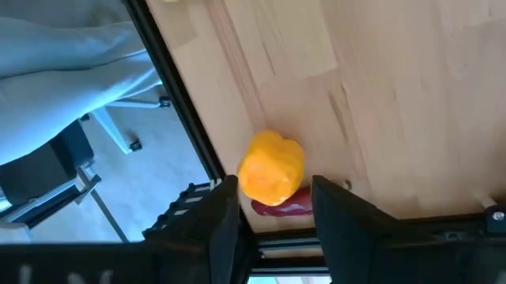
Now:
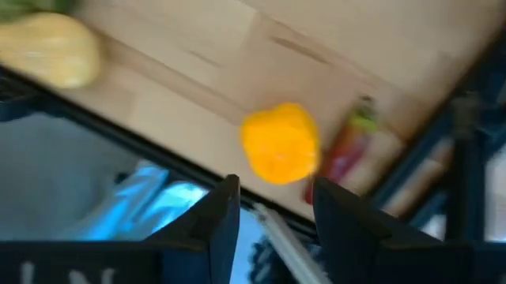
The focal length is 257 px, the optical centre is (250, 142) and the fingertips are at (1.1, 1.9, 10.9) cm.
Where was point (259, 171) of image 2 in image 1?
[242, 177]
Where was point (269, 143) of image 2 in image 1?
[263, 168]
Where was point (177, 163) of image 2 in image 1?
[189, 115]
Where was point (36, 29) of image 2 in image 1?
out of view
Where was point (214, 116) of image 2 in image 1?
[242, 107]
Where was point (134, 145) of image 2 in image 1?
[166, 72]
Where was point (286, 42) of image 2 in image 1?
[335, 103]
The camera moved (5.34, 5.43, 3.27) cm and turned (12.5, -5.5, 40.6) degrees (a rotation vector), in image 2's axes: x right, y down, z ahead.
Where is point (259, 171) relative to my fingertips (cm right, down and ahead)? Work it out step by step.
Match in image 1: (242, 177)
Lens distortion: small
Without the rotation = (242, 177) rotated by (-12.5, 5.5, -40.6) degrees = (311, 220)
Parallax in x = 311 - 259 = 52 px
Pixels from centre = 311 - 250 = 61 px
Depth = (focal length · move right - pixels from centre · move ahead) / parallax = (257 · 5.34 - 61 · 3.27) / 52 = (1372.38 - 199.47) / 52 = 1172.91 / 52 = 22.6 cm
Right of the camera = (x - centre x) · depth / focal length = (259 - 250) · 22.6 / 257 = 0.8 cm
Down from the camera = (y - centre y) · depth / focal length = (171 - 142) · 22.6 / 257 = 2.6 cm
From the fingertips = (right, down, depth) - fingertips = (0.8, 2.6, 22.6) - (1.1, 1.9, 10.9) = (-0.3, 0.7, 11.7) cm
Would closing now pinch that exact spot? no
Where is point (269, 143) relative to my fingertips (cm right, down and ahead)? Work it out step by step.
Match in image 1: (263, 168)
Lens distortion: small
Without the rotation = (263, 168) rotated by (-12.5, 5.5, -40.6) degrees = (321, 198)
Parallax in y = 198 - 143 = 55 px
Pixels from centre = 198 - 142 = 56 px
Depth = (focal length · move down - pixels from centre · move ahead) / parallax = (257 · 5.43 - 56 · 3.27) / 55 = (1395.51 - 183.12) / 55 = 1212.39 / 55 = 22.0 cm
Right of the camera = (x - centre x) · depth / focal length = (269 - 250) · 22.0 / 257 = 1.6 cm
Down from the camera = (y - centre y) · depth / focal length = (143 - 142) · 22.0 / 257 = 0.1 cm
From the fingertips = (right, down, depth) - fingertips = (1.6, 0.1, 22.0) - (1.1, 1.9, 10.9) = (0.5, -1.8, 11.1) cm
Would closing now pinch that exact spot? no
